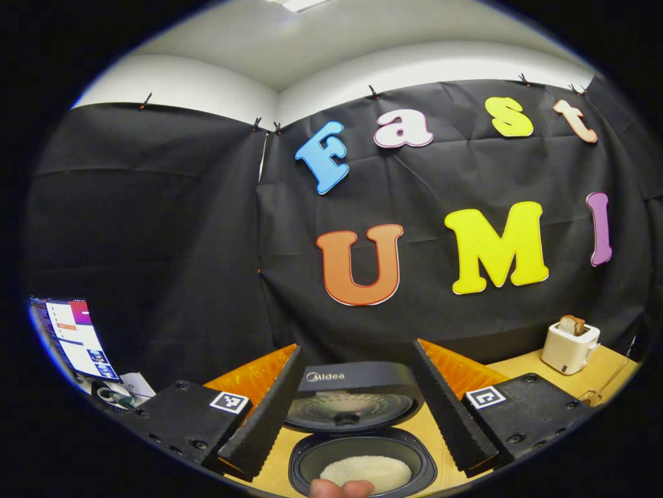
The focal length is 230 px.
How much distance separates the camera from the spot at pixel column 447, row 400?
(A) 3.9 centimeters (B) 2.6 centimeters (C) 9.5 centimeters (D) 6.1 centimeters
(D) 6.1 centimeters
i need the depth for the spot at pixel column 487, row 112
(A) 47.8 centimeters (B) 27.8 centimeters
(A) 47.8 centimeters
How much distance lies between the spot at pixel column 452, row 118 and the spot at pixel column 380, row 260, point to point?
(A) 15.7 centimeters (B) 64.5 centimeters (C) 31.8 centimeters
(B) 64.5 centimeters
